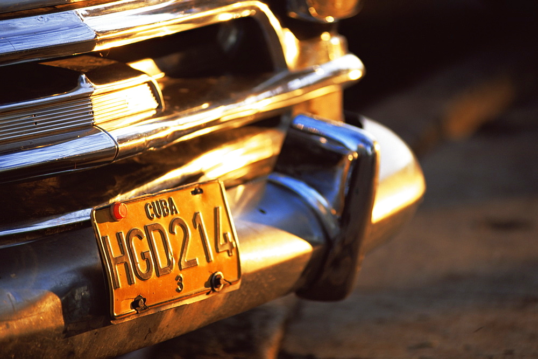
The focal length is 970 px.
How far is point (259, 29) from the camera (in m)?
1.665
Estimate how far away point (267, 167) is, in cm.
171.8
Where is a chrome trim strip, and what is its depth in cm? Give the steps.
Pixel: (239, 106)
Edge pixels: (120, 145), (361, 65)
Apparent span = √((361 − 120)² + (145 − 65)²) = 254 px
Physical span ≈ 42.0 cm
Depth = focal length × physical span ÷ apparent span = 970 × 42.0 ÷ 254 = 160.4 cm
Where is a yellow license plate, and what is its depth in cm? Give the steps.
Pixel: (168, 248)
Edge pixels: (104, 269), (233, 228)
Apparent span = √((233 − 104)² + (269 − 228)²) = 135 px
Physical span ≈ 19.6 cm
Depth = focal length × physical span ÷ apparent span = 970 × 19.6 ÷ 135 = 140.8 cm
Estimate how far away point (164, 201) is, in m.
1.419
